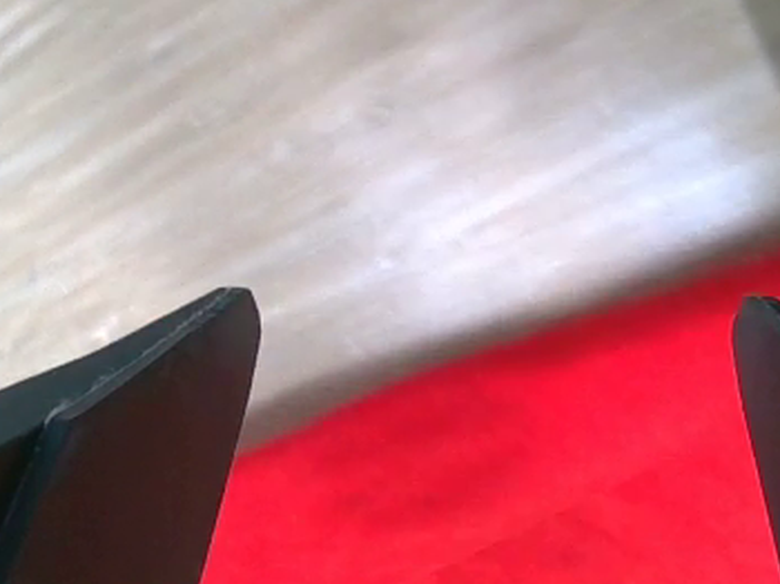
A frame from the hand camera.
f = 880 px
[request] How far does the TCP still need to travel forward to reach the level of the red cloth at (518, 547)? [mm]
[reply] 16 millimeters
